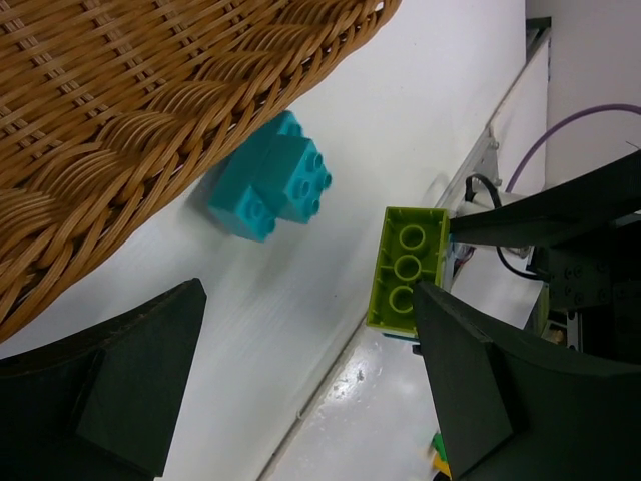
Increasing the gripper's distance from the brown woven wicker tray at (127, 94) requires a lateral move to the right.
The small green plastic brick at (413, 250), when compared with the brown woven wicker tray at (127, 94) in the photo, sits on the right.
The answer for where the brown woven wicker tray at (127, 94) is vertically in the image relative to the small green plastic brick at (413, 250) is up.
